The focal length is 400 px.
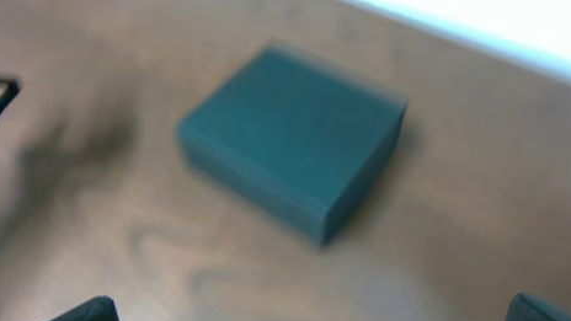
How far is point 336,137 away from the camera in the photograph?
1.429ft

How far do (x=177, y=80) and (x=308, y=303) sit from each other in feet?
1.287

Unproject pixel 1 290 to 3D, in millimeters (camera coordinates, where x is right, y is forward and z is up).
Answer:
(-302, 432, -140)

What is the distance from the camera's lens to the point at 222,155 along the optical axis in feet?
1.407

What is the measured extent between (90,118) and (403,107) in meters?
0.430

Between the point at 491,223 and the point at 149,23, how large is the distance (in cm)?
62.6

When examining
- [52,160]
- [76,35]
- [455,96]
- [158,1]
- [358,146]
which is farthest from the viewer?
[158,1]

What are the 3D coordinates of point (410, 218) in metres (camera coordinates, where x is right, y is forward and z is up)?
(0.150, 0.466, -0.069)

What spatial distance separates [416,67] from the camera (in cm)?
63.0

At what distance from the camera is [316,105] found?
1.531 feet

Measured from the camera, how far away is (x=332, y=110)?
0.460 metres

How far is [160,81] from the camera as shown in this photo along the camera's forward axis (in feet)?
2.043

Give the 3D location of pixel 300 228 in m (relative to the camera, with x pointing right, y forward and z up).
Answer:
(0.017, 0.424, -0.072)

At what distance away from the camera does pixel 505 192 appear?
48.3 centimetres

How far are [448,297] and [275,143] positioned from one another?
0.247 m

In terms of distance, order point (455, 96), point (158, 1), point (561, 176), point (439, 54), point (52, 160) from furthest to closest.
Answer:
point (158, 1) > point (439, 54) > point (455, 96) > point (52, 160) > point (561, 176)

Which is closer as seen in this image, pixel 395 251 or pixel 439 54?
pixel 395 251

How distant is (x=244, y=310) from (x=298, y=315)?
0.185 feet

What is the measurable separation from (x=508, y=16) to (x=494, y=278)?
0.439m

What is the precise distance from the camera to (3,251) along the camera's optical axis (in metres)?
0.460

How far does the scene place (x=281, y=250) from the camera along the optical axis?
0.447 meters

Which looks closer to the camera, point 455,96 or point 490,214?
point 490,214

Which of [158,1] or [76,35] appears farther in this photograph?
[158,1]
